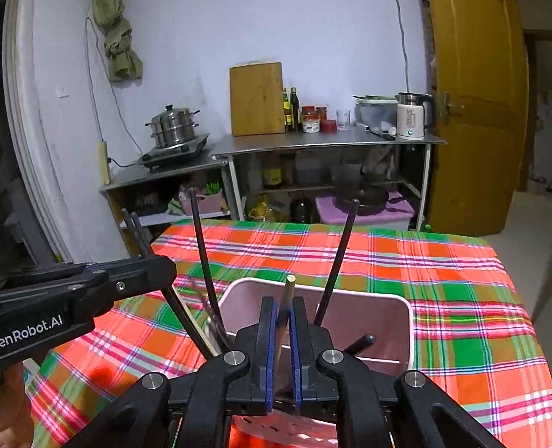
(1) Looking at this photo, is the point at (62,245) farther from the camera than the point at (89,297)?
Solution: yes
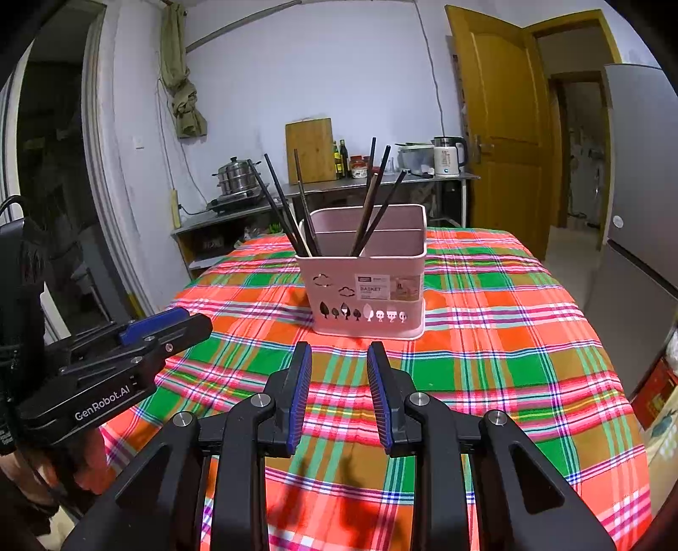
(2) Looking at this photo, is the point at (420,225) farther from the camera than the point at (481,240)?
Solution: no
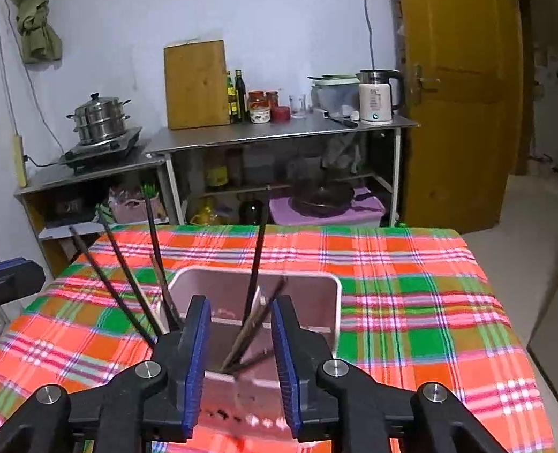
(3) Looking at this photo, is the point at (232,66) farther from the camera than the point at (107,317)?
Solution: yes
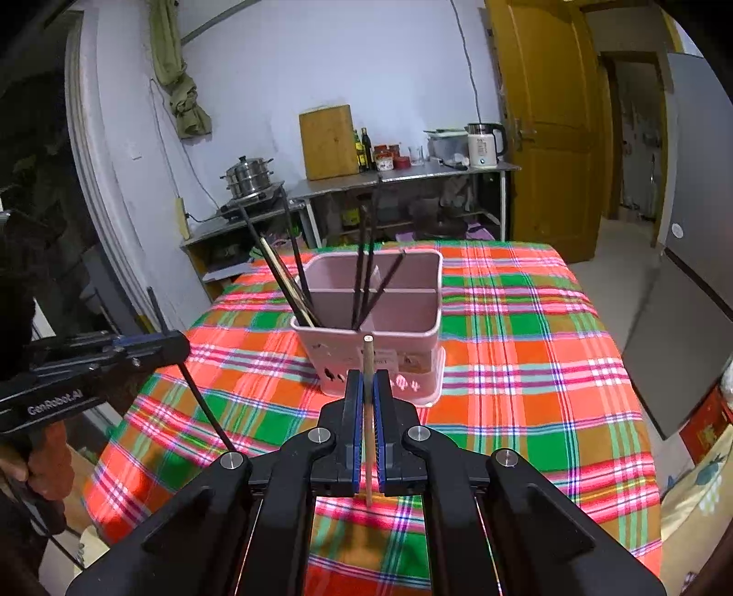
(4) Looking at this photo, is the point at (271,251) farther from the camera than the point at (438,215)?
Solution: no
